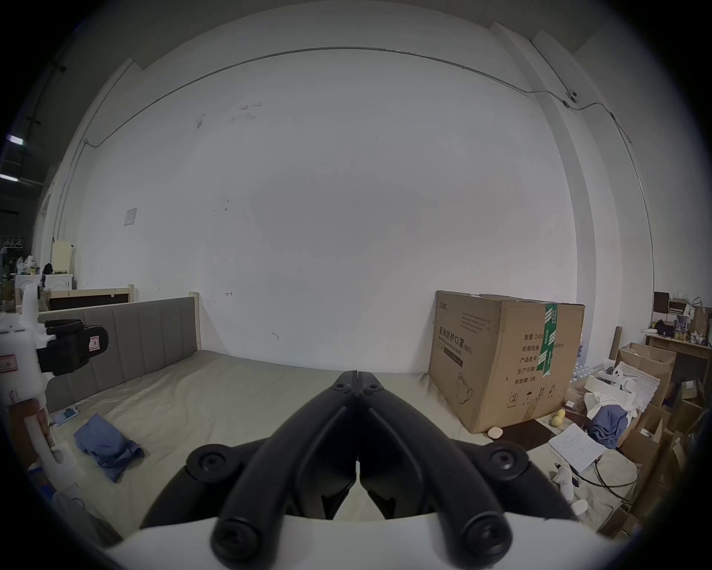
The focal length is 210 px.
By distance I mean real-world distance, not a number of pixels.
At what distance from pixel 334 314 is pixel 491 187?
4.376ft

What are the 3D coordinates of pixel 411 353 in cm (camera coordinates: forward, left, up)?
(119.1, -33.5, -40.3)

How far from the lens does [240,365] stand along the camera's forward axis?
41.36 inches

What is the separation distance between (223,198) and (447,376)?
1.71 m

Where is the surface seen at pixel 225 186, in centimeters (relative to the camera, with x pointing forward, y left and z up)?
(117.2, 89.3, 68.2)

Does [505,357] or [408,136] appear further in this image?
[408,136]

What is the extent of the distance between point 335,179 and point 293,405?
47.54 inches

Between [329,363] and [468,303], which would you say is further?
[329,363]

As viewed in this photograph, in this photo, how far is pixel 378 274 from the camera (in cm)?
118.1

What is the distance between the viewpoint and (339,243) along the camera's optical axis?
1.18 metres

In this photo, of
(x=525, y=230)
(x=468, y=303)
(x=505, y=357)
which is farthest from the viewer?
(x=525, y=230)

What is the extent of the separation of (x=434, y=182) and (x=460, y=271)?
0.57 meters

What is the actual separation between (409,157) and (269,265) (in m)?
1.10

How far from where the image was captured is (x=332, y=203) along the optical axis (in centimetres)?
117.2

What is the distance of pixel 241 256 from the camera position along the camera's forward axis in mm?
1182

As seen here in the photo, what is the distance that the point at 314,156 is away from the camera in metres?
1.17

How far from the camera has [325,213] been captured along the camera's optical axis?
1174mm

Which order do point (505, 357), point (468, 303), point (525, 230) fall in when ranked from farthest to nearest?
point (525, 230), point (468, 303), point (505, 357)

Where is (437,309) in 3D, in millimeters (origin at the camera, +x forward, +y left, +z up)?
(1163, -472, -138)

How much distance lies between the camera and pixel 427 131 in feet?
3.77

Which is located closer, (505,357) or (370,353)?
(505,357)

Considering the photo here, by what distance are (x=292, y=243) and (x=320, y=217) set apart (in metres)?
0.22

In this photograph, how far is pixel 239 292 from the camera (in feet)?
3.90
